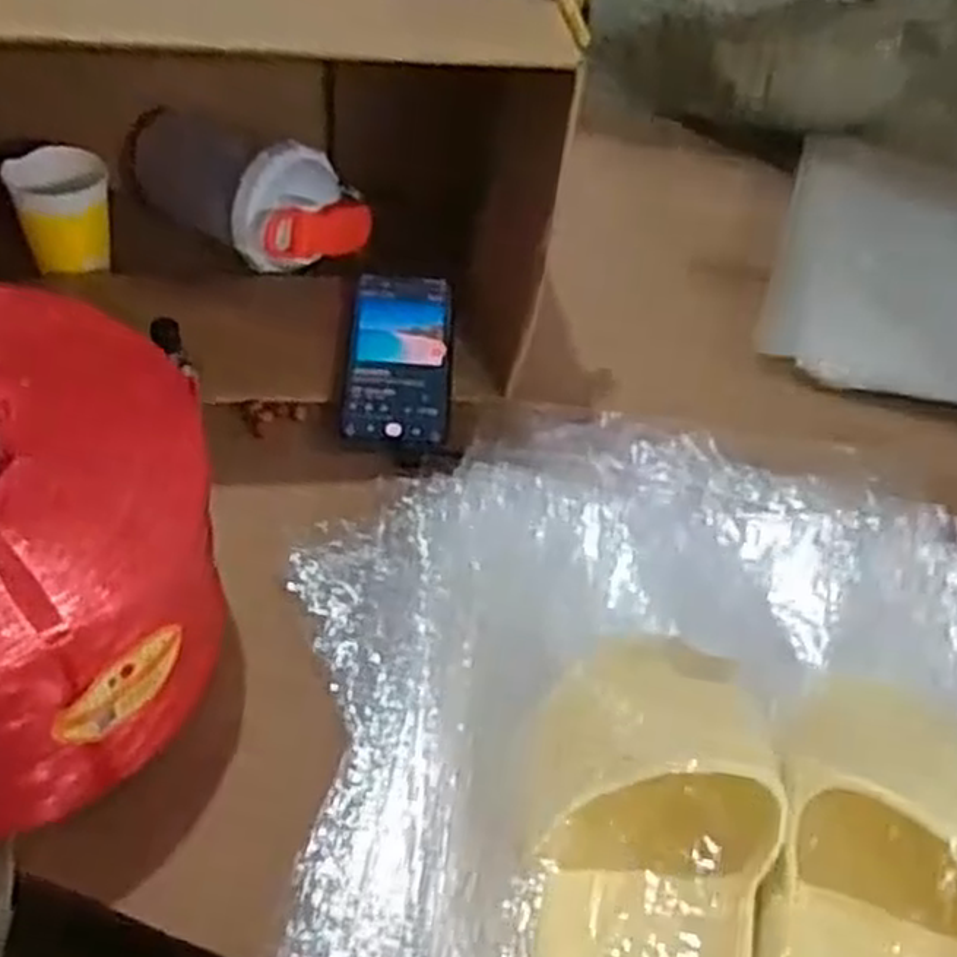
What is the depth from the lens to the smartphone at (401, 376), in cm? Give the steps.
Edge pixels: (407, 276), (398, 453)
Real size parallel to the image plane ≈ 12.6 cm
Size in the image = √((407 - 398)² + (453 - 276)²) = 177 px
Focal length ≈ 1060 px
Distance = focal length × real size / size in the image = 1060 × 12.6 / 177 = 75.5 cm
